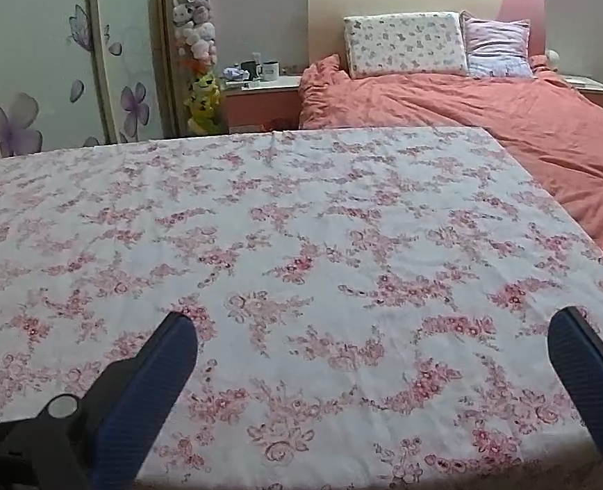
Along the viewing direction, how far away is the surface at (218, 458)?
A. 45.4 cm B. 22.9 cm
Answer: B. 22.9 cm
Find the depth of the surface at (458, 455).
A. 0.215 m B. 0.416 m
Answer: A. 0.215 m
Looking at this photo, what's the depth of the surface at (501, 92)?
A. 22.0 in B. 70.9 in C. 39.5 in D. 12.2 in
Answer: B. 70.9 in
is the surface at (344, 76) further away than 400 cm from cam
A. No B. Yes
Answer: A. No
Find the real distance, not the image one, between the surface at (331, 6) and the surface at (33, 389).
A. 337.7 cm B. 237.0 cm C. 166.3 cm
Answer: B. 237.0 cm
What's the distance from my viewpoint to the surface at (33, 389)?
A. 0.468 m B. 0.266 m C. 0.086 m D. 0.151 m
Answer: B. 0.266 m
